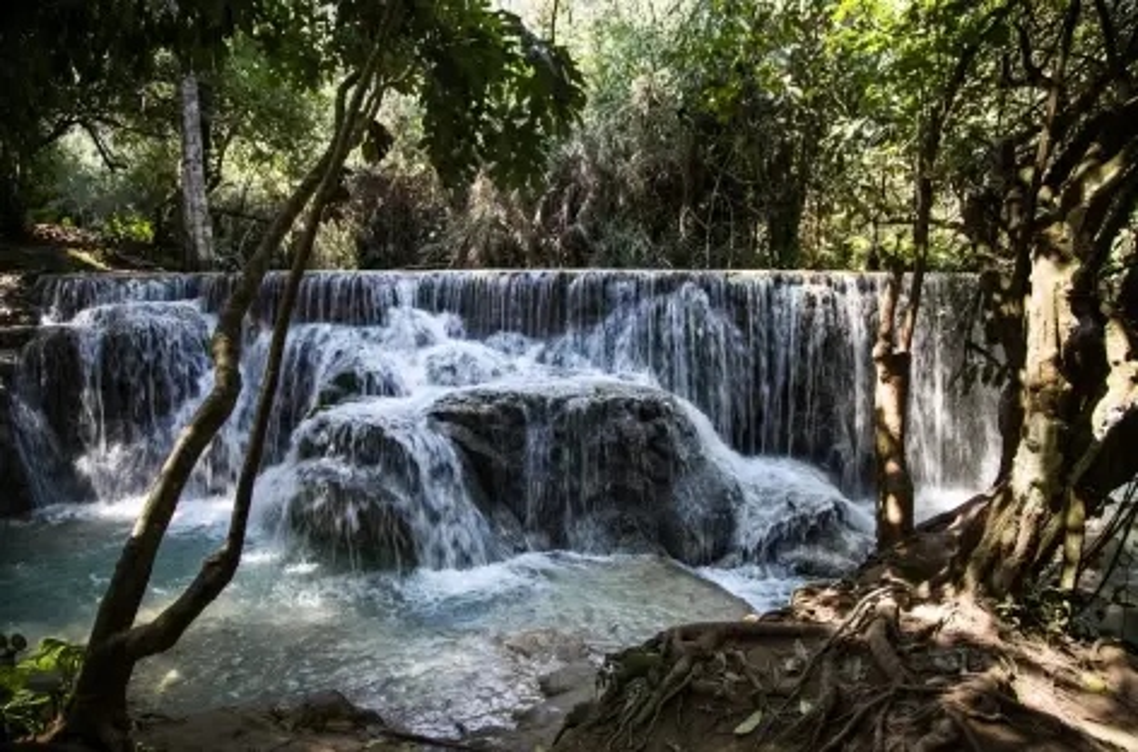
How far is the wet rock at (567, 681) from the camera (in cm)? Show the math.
Edge pixels: (539, 687), (596, 669)
Physical size ≈ 34.4 cm
Apparent size = √((596 - 539)² + (687 - 669)²) = 60 px
Focal length ≈ 910 px
Depth = focal length · physical size / apparent size = 910 · 34.4 / 60 = 521.7 cm
